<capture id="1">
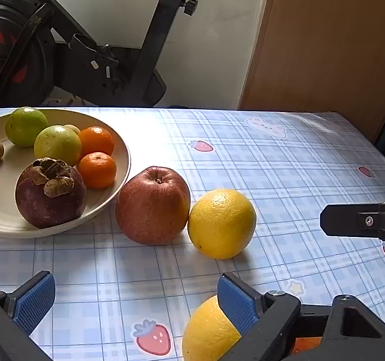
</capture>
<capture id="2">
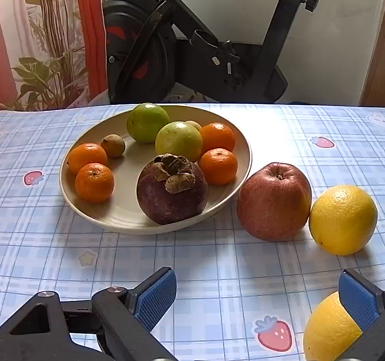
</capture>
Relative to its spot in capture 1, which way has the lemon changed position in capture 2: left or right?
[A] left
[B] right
[B] right
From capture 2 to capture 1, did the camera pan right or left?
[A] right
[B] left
[A] right
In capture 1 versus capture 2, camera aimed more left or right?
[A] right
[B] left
[A] right
